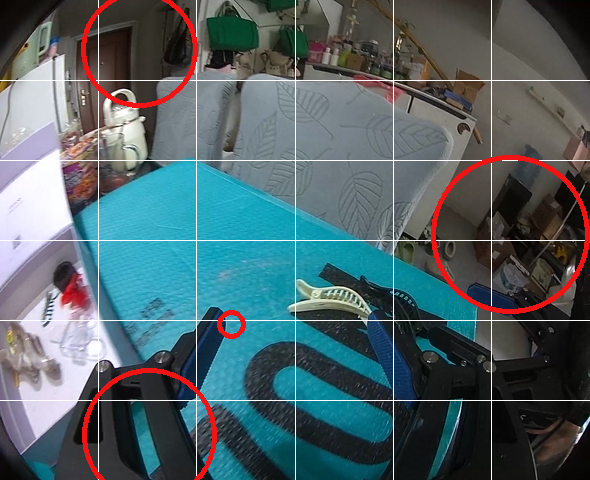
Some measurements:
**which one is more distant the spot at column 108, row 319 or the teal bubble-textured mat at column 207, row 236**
teal bubble-textured mat at column 207, row 236

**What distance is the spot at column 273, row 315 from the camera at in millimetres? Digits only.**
220

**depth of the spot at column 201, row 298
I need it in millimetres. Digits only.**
219

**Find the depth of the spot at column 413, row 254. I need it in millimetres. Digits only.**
1413

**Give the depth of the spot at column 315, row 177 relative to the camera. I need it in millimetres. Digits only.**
425

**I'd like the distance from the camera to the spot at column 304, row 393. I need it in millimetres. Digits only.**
168

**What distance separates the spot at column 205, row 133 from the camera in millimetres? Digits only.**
574

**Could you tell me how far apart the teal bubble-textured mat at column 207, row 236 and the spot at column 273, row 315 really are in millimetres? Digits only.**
138

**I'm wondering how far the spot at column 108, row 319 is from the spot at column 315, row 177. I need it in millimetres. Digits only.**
404

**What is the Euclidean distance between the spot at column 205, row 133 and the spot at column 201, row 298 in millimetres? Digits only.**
557

